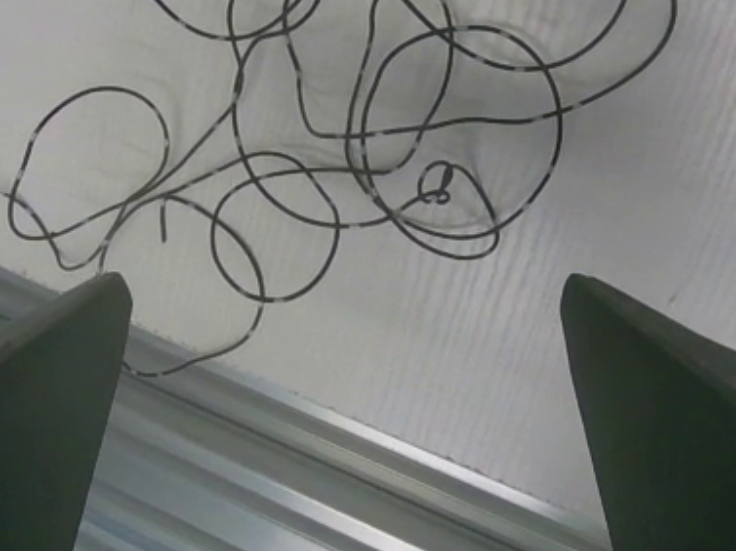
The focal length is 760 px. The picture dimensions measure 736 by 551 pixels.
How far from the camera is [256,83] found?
0.263m

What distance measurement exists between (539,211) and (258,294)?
0.109 m

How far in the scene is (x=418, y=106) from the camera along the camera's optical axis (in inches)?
9.83

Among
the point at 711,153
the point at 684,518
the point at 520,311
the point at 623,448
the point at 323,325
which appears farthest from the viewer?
the point at 323,325

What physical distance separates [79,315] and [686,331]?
3.73 inches

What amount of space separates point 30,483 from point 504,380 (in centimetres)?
19.2

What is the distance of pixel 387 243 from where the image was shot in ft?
0.882

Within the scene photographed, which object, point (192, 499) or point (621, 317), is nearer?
point (621, 317)

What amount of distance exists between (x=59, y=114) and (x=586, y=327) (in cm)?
23.0

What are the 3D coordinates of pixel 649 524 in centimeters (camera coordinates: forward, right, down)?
(11.3, 4.0, 3.5)

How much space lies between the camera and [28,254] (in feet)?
1.029

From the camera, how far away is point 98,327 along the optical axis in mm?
133

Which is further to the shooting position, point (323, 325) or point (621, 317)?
point (323, 325)

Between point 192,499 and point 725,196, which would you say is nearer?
point 725,196

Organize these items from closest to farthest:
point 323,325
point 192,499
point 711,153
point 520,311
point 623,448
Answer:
point 623,448
point 711,153
point 520,311
point 323,325
point 192,499

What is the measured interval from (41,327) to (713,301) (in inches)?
8.07

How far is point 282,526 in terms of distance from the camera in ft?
1.052

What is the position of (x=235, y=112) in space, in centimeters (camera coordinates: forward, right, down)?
(26.8, -4.7, -5.9)

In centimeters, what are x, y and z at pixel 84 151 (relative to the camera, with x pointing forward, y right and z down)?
(29.0, -11.0, -4.8)

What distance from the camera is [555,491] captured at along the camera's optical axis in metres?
0.283

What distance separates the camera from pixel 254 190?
0.905 feet

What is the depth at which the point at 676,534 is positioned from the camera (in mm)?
104

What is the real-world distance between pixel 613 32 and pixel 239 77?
0.125 m
